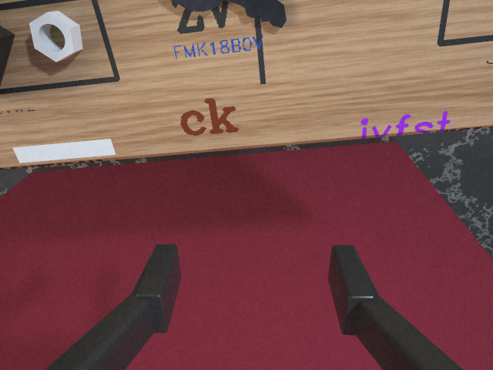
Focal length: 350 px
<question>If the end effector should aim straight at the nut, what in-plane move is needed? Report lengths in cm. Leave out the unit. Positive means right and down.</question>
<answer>(-6.9, -8.5)</answer>
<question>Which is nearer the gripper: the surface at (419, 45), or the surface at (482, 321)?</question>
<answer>surface at (419, 45)</answer>
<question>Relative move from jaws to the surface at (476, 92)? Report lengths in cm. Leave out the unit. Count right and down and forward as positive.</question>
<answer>(+7.6, -6.8, +1.0)</answer>
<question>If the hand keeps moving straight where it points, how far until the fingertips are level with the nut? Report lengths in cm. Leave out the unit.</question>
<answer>1.0</answer>
